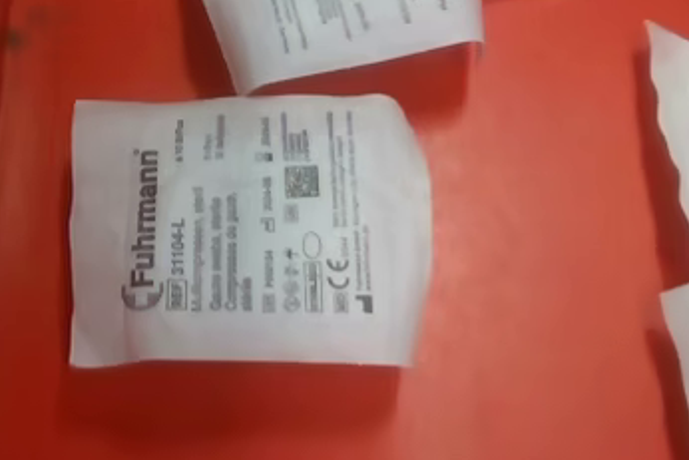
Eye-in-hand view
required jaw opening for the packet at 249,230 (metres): 0.087
